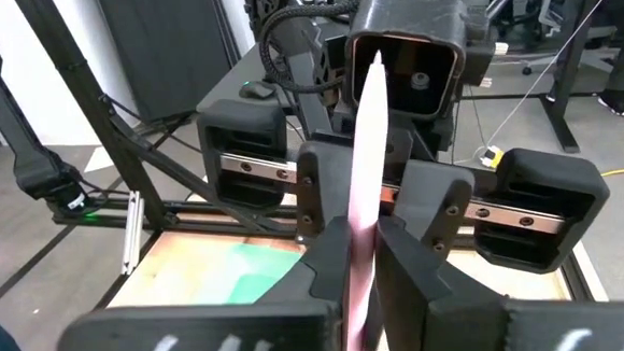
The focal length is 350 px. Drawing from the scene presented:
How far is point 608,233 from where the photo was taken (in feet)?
5.25

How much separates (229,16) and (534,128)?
2786 mm

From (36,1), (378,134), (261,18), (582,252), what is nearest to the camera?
(378,134)

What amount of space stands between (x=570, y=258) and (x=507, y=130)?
221.1 centimetres

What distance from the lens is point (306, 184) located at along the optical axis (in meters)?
0.18

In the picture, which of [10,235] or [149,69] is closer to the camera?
[10,235]

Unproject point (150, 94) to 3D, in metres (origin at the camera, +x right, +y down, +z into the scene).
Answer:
(-1.386, -0.699, 3.052)

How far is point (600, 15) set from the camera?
232.5 centimetres

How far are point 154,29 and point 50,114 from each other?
1076mm

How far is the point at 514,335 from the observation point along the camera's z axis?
37 mm

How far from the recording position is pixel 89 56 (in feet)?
9.01

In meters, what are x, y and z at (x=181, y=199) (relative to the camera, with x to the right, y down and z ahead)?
(-0.294, 0.054, 0.804)

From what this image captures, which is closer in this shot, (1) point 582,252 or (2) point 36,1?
(2) point 36,1

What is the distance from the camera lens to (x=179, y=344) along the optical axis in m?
0.04

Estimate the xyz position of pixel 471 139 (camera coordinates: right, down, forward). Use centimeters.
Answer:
(113.8, -25.7, 241.5)

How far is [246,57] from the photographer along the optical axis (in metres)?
1.38

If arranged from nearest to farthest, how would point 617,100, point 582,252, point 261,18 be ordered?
point 261,18
point 582,252
point 617,100

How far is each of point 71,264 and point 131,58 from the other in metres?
1.69

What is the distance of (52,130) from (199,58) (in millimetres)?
1341

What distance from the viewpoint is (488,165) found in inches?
83.35

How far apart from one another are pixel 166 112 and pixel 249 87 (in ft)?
7.91

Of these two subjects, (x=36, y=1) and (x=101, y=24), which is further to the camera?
(x=101, y=24)

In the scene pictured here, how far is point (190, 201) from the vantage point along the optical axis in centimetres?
77.8
